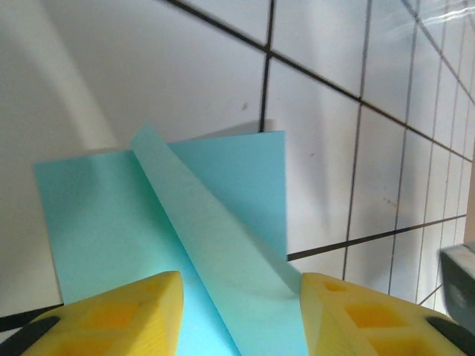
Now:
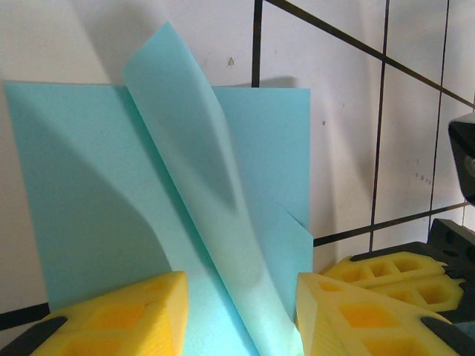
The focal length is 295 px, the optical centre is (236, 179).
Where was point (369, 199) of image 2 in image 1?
[345, 220]
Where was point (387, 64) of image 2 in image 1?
[363, 106]
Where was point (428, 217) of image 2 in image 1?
[393, 236]
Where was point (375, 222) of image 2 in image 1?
[349, 239]
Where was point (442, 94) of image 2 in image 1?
[407, 131]
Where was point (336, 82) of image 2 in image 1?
[323, 122]
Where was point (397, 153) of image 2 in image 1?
[369, 181]
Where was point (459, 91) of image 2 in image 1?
[421, 128]
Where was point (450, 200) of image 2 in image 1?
[412, 221]
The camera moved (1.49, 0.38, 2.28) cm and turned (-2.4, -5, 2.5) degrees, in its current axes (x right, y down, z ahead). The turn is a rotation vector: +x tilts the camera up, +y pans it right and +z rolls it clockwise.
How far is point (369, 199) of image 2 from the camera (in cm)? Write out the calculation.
In image 1: (345, 220)
Lens distortion: small
With the camera's turn undone = (345, 220) rotated by (2.4, 5, -2.5) degrees = (376, 203)
Shift in x = 376 - 369 = 7 px, too small to triangulate
Depth: about 17.1 cm
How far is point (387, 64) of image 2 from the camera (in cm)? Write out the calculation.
In image 1: (363, 106)
Lens distortion: small
With the camera's turn undone = (363, 106) rotated by (2.4, 5, -2.5) degrees = (393, 83)
Shift in y = 83 - 64 = 19 px
Pixels from centre = 83 - 179 = -96 px
Depth = (focal length * move down - pixels from centre * move ahead) / shift = (295 * 0.38 - (-96) * 2.28) / 19 = (112.1 - (-218.88)) / 19 = 330.98 / 19 = 17.4 cm
